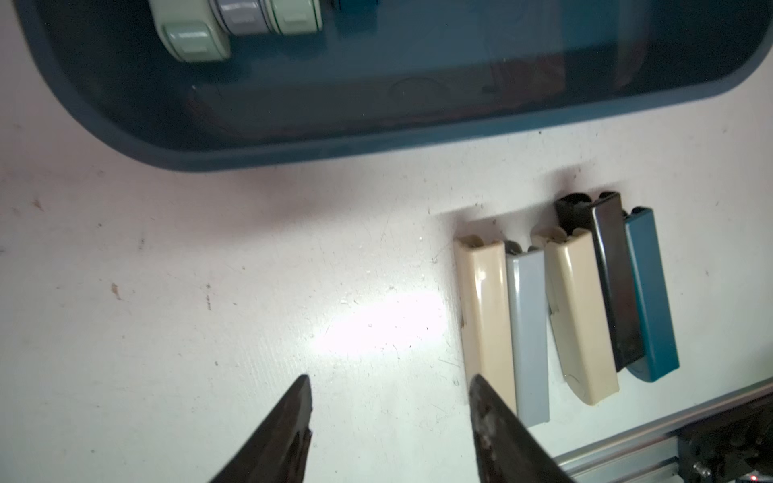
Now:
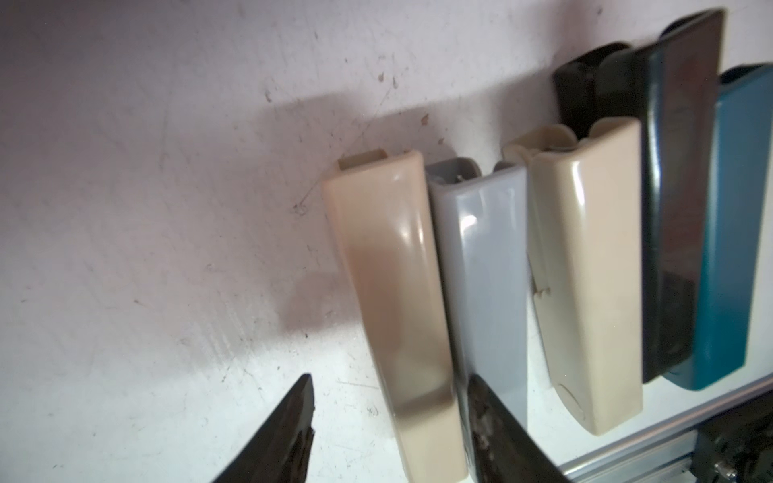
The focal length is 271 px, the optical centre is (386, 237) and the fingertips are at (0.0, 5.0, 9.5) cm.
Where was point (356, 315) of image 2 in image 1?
[454, 320]
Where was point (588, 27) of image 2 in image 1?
[570, 183]
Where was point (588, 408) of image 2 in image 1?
[586, 388]
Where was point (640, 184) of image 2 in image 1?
[597, 260]
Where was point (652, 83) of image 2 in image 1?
[595, 219]
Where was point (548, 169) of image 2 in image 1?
[554, 250]
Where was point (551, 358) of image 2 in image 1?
[562, 358]
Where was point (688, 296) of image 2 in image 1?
[632, 318]
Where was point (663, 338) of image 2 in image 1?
[623, 340]
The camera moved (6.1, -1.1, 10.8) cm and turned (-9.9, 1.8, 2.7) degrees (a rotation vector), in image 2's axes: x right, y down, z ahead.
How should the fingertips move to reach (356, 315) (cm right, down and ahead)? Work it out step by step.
Same point in image 1: (454, 320)
Lens distortion: small
Corrected for the turn = (454, 320) rotated by (9.9, -1.8, -2.7) degrees = (445, 268)
Parallax in x = 445 - 356 = 89 px
Pixels from centre = 445 - 386 = 59 px
Depth = (focal length * move right - pixels from centre * move ahead) / parallax = (271 * 6.1 - 59 * 10.8) / 89 = (1653.1 - 637.2) / 89 = 1015.9 / 89 = 11.4 cm
Right of the camera ~ -1.3 cm
Down from the camera ~ 3.0 cm
Offset = (right, down, depth) - fingertips = (-1.3, 3.0, 11.4) - (0.0, 5.0, 9.5) = (-1.3, -2.0, 1.9) cm
Between the fingers? no
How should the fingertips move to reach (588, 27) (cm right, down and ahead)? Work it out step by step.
Same point in image 1: (570, 183)
Lens distortion: small
Corrected for the turn = (570, 183) rotated by (9.9, -1.8, -2.7) degrees = (563, 125)
Parallax in y = 125 - 27 = 98 px
Pixels from centre = 125 - 237 = -112 px
Depth = (focal length * move down - pixels from centre * move ahead) / parallax = (271 * (-1.1) - (-112) * 10.8) / 98 = (-298.1 - (-1209.6)) / 98 = 911.5 / 98 = 9.3 cm
Right of the camera ~ 7.0 cm
Down from the camera ~ -6.8 cm
Offset = (right, down, depth) - fingertips = (7.0, -6.8, 9.3) - (0.0, 5.0, 9.5) = (7.0, -11.8, -0.2) cm
Between the fingers? no
